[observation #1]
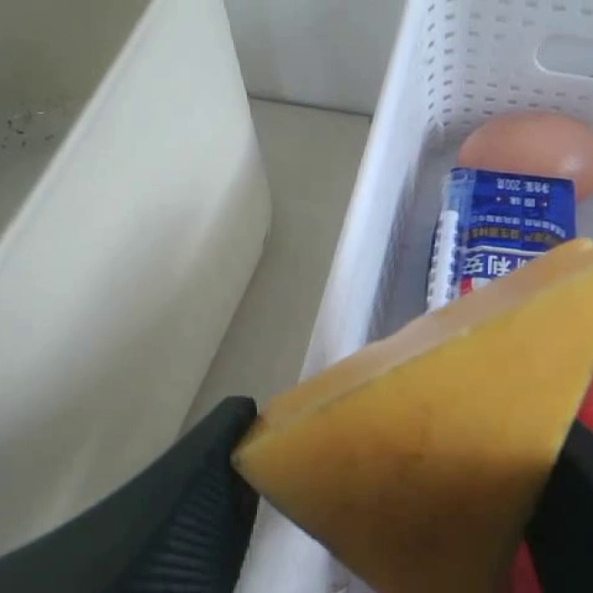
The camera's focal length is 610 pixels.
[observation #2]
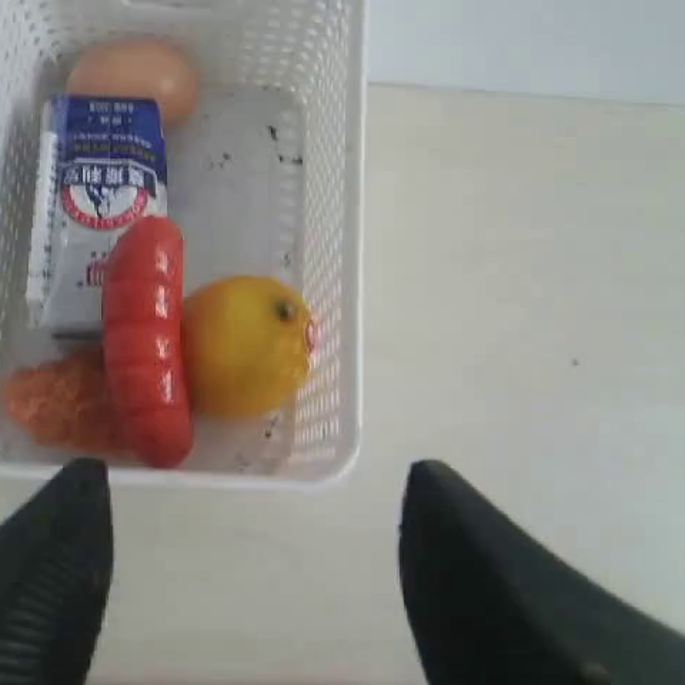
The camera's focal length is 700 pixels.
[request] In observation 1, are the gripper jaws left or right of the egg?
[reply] Left
